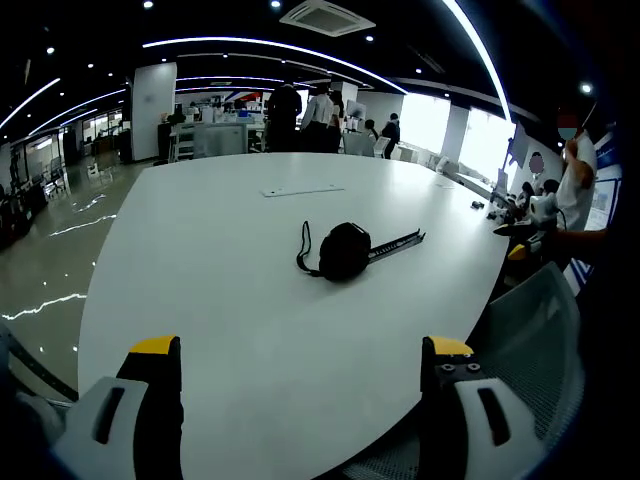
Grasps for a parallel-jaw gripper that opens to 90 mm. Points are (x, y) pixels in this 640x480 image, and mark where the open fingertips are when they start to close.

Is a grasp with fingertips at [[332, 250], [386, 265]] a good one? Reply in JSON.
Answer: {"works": false, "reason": "slips"}

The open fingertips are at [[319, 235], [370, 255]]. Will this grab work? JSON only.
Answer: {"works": true}

